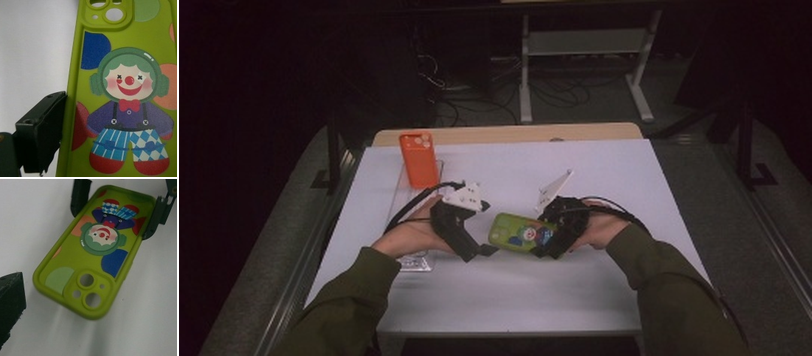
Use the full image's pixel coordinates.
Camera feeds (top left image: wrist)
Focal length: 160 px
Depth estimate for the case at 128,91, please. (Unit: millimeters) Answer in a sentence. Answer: It's about 88 millimeters away.
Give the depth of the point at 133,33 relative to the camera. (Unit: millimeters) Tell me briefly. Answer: Close to 97 millimeters.
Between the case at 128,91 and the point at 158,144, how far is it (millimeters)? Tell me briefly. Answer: About 31 millimeters apart.
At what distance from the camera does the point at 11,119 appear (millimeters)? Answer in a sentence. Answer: That's 176 millimeters.
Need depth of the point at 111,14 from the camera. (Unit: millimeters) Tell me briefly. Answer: Estimated at 103 millimeters.
